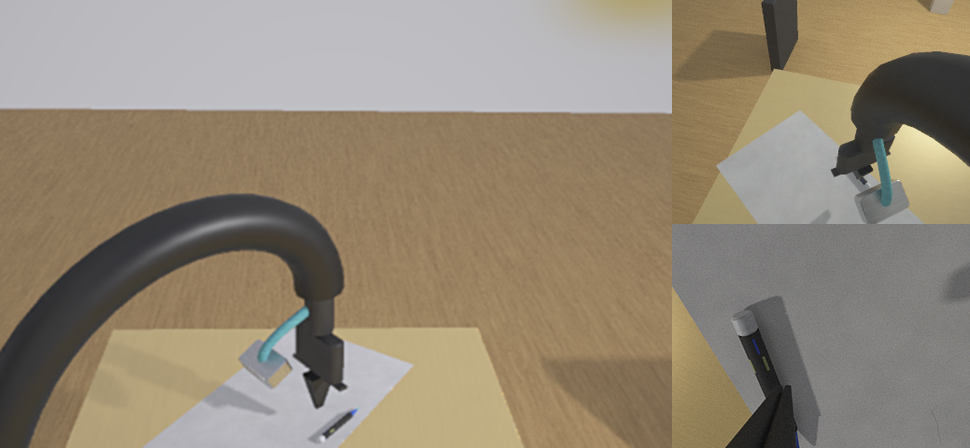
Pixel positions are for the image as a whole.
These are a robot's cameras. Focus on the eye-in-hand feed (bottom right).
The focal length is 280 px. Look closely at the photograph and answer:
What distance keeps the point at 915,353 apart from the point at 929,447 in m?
0.071

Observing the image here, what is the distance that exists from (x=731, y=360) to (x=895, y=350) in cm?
8.6

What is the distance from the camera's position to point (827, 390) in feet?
0.514

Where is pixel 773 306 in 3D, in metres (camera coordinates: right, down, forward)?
(-0.023, -0.014, 0.135)

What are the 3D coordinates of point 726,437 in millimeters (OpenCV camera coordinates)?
(-59, 64, 179)

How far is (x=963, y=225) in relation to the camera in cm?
11.3

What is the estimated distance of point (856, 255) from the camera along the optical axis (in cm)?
12.2

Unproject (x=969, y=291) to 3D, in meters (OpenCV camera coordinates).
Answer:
(0.069, -0.021, 0.126)

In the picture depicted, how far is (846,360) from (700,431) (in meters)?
0.105

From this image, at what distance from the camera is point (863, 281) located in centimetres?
12.7

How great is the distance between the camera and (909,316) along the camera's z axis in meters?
0.133

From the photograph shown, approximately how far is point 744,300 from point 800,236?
0.040 meters

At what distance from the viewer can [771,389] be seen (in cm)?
14.6

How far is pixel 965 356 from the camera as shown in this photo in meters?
0.142

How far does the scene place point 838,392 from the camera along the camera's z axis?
0.157m

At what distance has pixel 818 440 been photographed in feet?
0.576
